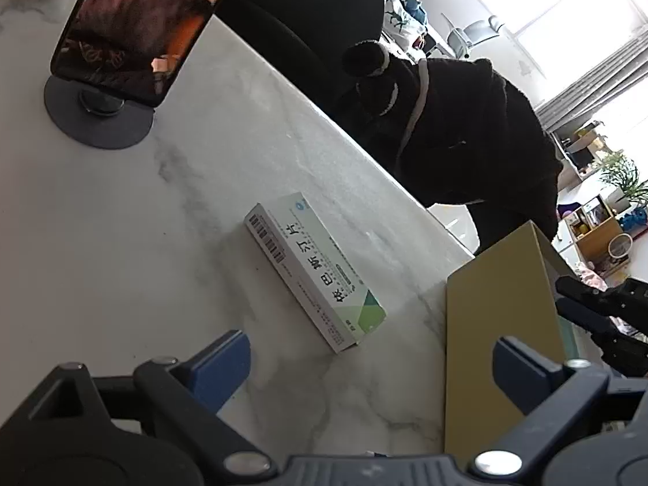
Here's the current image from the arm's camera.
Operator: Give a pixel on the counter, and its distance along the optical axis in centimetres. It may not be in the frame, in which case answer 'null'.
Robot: x=82, y=257, 18.7 centimeters
